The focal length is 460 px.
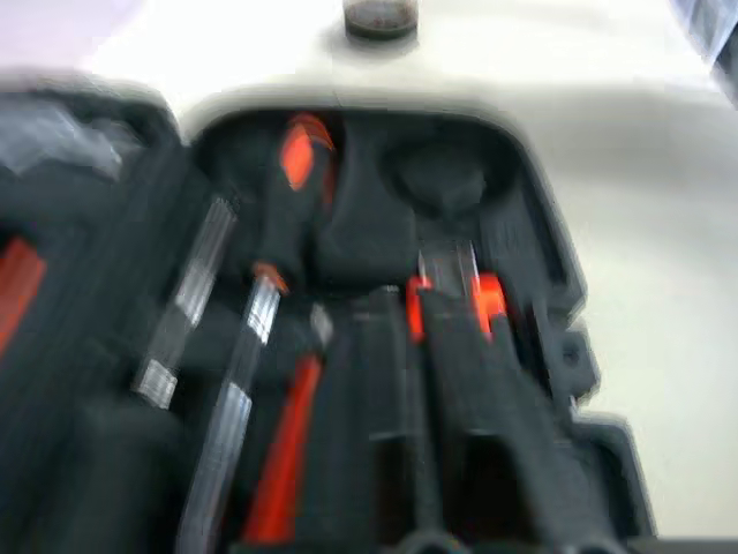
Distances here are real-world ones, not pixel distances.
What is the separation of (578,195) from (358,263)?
0.11m

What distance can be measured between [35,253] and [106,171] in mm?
49

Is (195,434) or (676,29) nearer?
(195,434)

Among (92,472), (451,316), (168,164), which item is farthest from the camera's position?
(168,164)

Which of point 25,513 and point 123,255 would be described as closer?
point 25,513

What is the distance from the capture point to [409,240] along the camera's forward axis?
0.542ft

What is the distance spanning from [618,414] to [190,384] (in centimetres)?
13.0

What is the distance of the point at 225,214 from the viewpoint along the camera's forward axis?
0.596ft

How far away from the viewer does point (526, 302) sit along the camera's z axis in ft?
0.48

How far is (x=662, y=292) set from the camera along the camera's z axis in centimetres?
16.9

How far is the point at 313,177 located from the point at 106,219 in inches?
3.05

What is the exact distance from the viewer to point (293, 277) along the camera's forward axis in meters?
0.16

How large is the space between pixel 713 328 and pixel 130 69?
303 millimetres

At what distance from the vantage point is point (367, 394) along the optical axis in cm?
6.2

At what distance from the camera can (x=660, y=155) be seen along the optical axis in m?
0.22

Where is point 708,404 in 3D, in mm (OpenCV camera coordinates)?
(108, 40, 142)

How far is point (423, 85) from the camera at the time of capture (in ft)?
0.84

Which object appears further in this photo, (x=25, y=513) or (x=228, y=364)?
(x=228, y=364)

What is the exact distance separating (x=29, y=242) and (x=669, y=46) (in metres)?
0.38

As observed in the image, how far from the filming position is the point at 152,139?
0.629 feet

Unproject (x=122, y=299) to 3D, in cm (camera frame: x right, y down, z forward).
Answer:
(-7.6, 0.7, 14.1)

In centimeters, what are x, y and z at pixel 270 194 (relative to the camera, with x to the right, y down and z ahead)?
(-3.8, -3.3, 17.9)

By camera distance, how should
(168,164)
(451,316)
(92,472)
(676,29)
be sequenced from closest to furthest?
(451,316) < (92,472) < (168,164) < (676,29)
